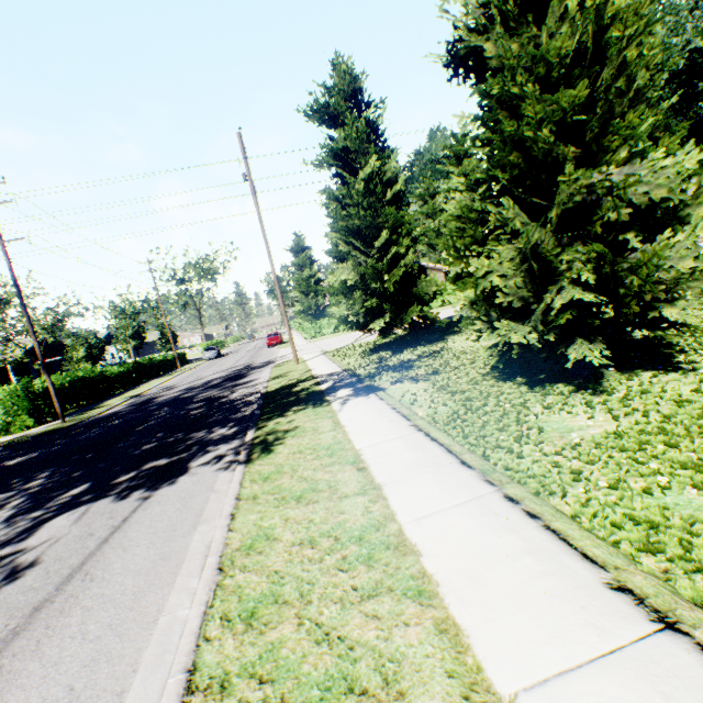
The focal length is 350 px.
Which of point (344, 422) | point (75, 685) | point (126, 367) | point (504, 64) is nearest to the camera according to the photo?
point (75, 685)

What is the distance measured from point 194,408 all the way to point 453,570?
1285 centimetres

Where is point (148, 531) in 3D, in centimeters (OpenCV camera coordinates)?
(-289, 256, 501)

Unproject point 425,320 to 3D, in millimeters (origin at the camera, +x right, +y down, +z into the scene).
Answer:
(3321, -1402, 15742)

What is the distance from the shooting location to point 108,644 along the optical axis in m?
3.16

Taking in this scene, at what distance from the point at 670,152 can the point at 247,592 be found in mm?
7757

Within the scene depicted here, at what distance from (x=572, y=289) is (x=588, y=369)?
2.05 m

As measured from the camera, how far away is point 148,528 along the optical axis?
16.6 feet

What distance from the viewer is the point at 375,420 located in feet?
23.4

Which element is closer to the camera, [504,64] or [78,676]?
[78,676]

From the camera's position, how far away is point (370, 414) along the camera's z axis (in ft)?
24.7

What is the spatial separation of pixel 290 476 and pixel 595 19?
7987 millimetres

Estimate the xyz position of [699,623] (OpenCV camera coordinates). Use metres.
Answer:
(2.09, 1.63, 2.11)

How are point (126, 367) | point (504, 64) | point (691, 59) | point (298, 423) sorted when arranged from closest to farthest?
1. point (504, 64)
2. point (298, 423)
3. point (126, 367)
4. point (691, 59)

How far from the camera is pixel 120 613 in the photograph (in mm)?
3508

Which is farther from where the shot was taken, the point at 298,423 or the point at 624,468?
the point at 298,423

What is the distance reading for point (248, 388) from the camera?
611 inches

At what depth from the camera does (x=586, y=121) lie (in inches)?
213

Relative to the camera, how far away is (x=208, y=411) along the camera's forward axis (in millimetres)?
12508

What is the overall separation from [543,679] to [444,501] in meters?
1.90

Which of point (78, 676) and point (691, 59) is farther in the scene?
point (691, 59)

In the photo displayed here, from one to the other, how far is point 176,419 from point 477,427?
35.0 feet

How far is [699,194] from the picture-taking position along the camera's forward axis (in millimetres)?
5176
